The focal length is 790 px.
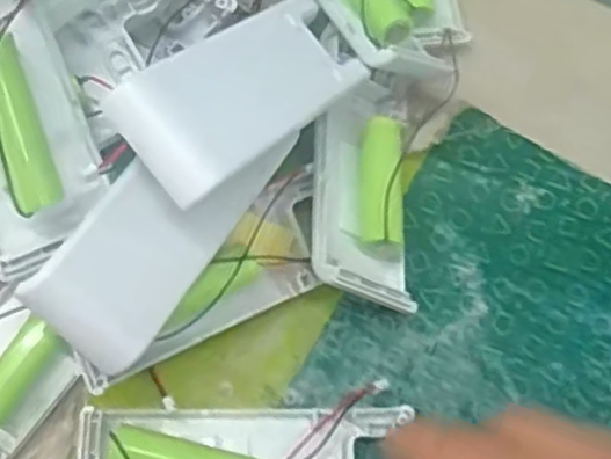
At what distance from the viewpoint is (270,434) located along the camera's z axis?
0.26 meters

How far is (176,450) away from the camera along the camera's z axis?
0.25m

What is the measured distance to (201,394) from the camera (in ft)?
0.87

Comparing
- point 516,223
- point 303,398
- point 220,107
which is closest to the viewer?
point 220,107

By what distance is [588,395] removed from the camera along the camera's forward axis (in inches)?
11.09

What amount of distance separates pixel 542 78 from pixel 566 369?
11.4 centimetres

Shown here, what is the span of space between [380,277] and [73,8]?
0.441 feet

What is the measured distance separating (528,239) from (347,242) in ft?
0.24

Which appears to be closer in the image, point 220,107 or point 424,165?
point 220,107

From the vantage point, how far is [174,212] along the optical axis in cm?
23.4

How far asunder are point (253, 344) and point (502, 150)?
0.12m

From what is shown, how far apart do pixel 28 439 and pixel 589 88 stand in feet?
0.81

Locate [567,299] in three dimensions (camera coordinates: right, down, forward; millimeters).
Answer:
(92, 24, 292)

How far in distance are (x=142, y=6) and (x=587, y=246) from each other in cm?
18.1

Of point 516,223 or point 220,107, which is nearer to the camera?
point 220,107

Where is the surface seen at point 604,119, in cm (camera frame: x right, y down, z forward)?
(11.7, -4.3, 31.7)

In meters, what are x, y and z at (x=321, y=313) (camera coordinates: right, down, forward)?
(0.005, 0.029, 0.282)

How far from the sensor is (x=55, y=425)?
0.26 metres

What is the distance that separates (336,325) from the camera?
281mm

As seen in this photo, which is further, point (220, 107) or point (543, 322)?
point (543, 322)

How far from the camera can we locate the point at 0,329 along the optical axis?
263 mm

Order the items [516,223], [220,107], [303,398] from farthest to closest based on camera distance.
[516,223], [303,398], [220,107]

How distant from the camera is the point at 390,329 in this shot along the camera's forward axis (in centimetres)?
28.3
